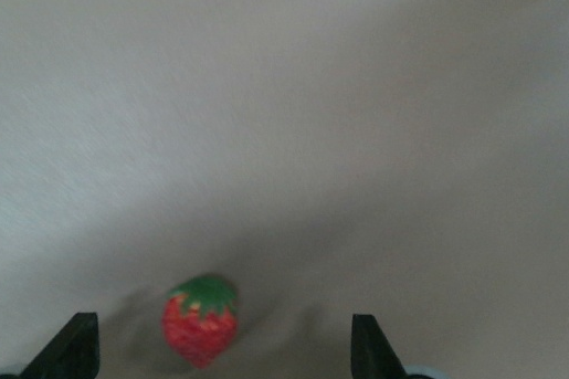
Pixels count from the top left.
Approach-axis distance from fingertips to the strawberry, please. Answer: Close to 0.8 cm.
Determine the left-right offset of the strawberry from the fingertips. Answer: 1.1 cm left, approximately.
